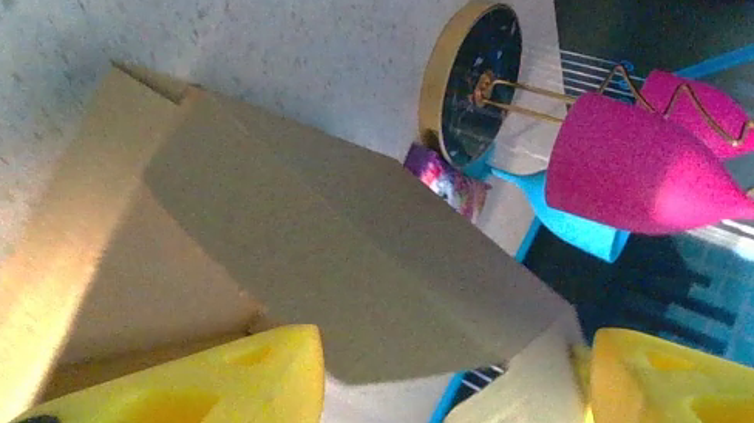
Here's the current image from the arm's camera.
The camera is separated from the cardboard at (x=223, y=219) by 19.9 cm.
The side-to-side move that centers the gripper on the cardboard at (x=223, y=219) is 7.7 cm to the left.
